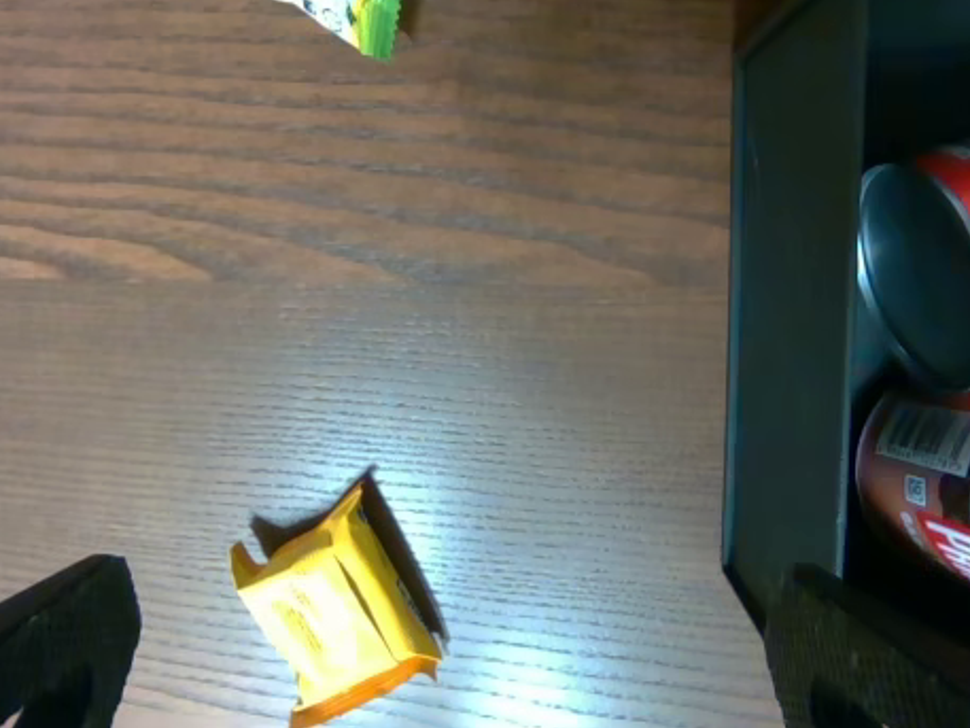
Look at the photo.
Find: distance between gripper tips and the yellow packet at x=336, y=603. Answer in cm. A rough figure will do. I estimate 16 cm.
